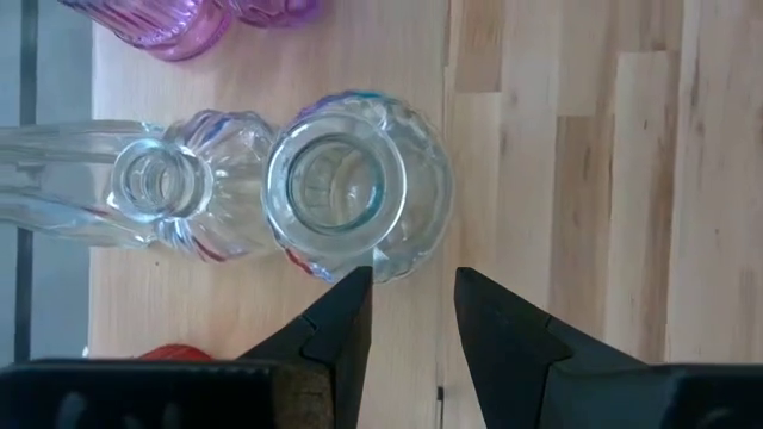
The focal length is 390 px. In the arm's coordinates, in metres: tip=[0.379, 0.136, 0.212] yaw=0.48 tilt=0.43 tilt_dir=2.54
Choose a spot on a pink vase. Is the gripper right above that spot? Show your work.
Pink vase: at (173, 29)
Where the gripper would land: (440, 262)
Offset right in the picture ≈ -0.120 m
Offset up in the picture ≈ 0.110 m
Picture right, in the arm's axes = (cos(yaw), sin(yaw)) = (cos(0.48), sin(0.48)) = (0.887, 0.462)
Picture up, in the arm's axes = (-sin(yaw), cos(yaw)) = (-0.462, 0.887)
Move = offset right * picture right + offset up * picture up = -0.120 * (0.887, 0.462) + 0.110 * (-0.462, 0.887) = (-0.157, 0.042) m
Target = tip + move = (0.379, 0.136) + (-0.157, 0.042) = (0.222, 0.178) m
Distance to move = sqrt((-0.157)^2 + 0.042^2) = 0.163 m
Lined up (within 0.02 m)? 0.163 >= 0.02, so no
